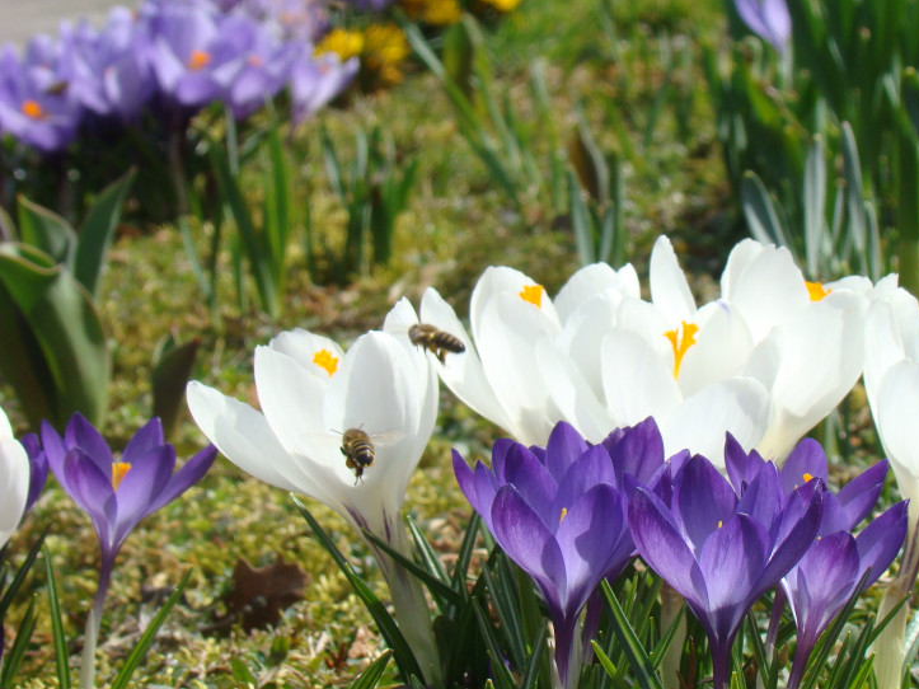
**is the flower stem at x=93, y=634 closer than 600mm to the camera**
yes

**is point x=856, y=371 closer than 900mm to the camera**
yes

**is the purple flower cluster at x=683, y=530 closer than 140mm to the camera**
no

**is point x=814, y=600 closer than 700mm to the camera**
yes

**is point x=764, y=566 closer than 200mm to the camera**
no

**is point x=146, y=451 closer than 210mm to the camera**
no

